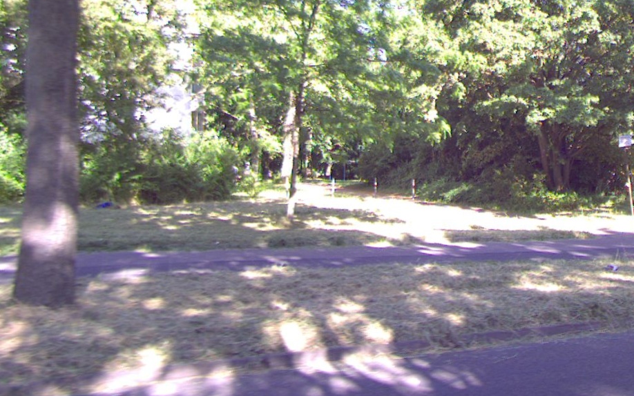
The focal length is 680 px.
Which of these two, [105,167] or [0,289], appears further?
[105,167]

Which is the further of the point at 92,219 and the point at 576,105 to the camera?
the point at 576,105

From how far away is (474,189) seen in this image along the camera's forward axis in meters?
27.1

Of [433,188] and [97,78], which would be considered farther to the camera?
[433,188]

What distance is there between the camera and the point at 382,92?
17004 millimetres

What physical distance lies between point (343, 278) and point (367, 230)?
5.65 meters

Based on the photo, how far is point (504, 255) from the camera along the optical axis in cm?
1144

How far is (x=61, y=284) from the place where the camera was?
7.02 meters

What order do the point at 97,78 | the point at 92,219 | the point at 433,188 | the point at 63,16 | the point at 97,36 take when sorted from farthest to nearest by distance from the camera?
1. the point at 433,188
2. the point at 97,78
3. the point at 97,36
4. the point at 92,219
5. the point at 63,16

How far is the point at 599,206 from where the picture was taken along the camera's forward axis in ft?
70.4

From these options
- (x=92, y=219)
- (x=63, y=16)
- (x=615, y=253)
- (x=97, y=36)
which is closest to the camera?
(x=63, y=16)

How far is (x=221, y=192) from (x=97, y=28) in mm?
8899

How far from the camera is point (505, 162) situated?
28695 mm

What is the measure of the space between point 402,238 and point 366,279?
5.28 metres

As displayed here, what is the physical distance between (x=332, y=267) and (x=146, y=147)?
15.6 meters

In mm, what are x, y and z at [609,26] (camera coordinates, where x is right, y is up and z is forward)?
(8892, 5059, 19387)

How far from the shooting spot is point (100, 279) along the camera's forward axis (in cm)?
863

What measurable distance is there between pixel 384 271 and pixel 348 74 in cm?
876

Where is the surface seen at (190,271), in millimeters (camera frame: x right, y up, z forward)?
(-1542, -889, 9207)

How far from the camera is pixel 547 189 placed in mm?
23760

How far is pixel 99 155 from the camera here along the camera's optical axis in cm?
2387

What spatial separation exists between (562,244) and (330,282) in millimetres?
6255

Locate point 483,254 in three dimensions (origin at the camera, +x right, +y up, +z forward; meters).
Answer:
(2.83, -0.94, 11.38)
